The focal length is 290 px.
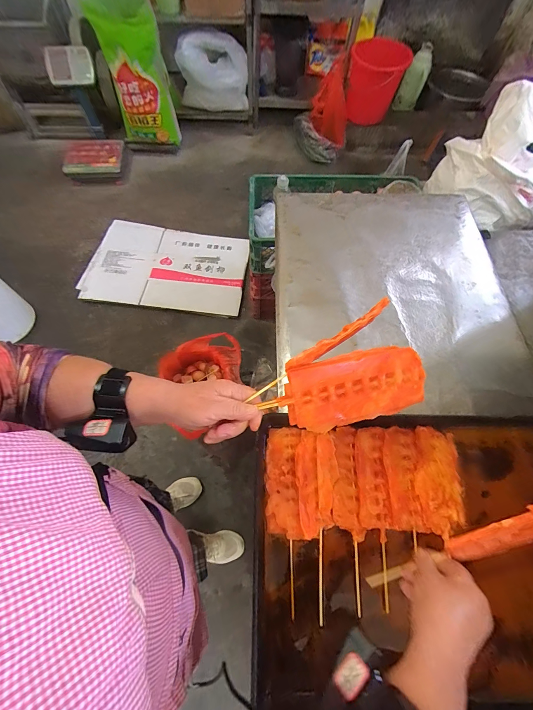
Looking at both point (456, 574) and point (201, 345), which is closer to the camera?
point (456, 574)

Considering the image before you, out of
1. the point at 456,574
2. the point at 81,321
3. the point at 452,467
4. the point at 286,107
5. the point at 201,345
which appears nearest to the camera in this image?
the point at 456,574

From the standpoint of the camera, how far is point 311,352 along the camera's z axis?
35.7 centimetres

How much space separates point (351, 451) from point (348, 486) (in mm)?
60

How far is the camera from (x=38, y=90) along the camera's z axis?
149.5 centimetres

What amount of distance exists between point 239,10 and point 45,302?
1947mm

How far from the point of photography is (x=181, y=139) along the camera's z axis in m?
1.888

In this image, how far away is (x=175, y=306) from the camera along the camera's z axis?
1453 mm

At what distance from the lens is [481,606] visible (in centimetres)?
29.9

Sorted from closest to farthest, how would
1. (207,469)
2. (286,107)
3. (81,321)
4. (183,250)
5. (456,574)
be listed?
(456,574) < (207,469) < (81,321) < (183,250) < (286,107)

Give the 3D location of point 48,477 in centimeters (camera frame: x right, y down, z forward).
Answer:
(-17.8, 10.1, 23.9)

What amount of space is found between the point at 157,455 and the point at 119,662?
111.7cm

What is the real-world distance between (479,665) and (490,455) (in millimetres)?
311

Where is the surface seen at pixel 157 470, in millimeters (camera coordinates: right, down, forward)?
(-451, 479, 1212)

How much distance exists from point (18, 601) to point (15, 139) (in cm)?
244.2

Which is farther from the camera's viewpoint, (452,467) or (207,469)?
(207,469)

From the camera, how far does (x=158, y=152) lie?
6.093 feet

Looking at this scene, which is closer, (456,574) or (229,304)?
(456,574)

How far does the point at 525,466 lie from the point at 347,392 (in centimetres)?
43.4

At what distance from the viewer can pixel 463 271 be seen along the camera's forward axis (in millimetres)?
725

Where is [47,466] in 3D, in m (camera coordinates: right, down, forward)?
(-0.183, 0.094, 0.244)

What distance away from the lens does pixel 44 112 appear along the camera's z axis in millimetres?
1598

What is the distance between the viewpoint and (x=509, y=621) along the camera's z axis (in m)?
0.448
